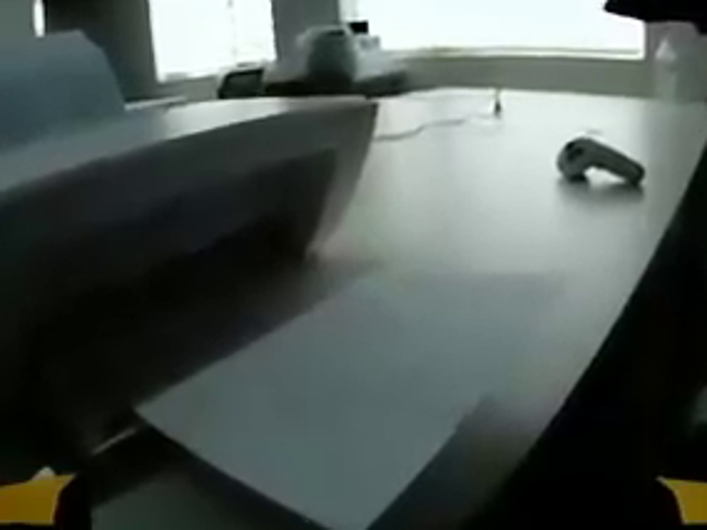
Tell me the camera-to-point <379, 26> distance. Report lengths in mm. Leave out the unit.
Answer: 2372
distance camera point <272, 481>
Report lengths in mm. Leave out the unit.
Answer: 182
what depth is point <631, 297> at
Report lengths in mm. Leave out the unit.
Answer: 362
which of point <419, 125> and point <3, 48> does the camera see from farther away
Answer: point <419, 125>
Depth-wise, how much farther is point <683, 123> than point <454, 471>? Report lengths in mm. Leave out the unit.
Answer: 780
